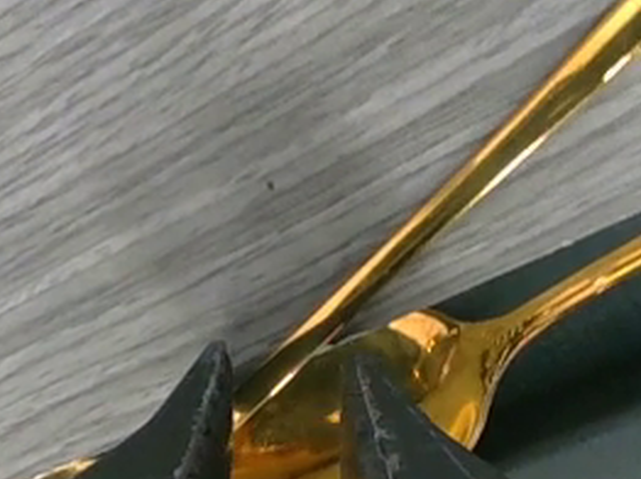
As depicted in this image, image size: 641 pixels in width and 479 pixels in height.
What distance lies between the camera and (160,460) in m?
0.098

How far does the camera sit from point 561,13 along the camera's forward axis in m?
0.127

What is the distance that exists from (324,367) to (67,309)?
4.3cm

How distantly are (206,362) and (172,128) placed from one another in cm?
3.5

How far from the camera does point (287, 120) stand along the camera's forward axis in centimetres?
13.9

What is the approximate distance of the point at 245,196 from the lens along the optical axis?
0.143m

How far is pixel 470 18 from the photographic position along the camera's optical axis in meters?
0.130

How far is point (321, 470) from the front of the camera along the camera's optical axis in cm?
15.4

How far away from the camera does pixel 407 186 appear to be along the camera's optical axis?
0.138m

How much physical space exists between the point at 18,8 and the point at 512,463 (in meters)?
0.101

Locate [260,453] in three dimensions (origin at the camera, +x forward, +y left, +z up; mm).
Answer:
(155, 10, -34)

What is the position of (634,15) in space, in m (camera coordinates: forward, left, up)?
(0.126, -0.041, 0.029)

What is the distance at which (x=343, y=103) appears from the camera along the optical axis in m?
0.136

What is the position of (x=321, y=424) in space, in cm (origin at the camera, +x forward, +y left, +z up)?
(15.1, 0.0, -2.9)

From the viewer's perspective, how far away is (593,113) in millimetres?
131

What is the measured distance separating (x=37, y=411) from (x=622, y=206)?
100 mm

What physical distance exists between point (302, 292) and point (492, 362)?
0.031 meters

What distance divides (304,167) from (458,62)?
0.027 meters
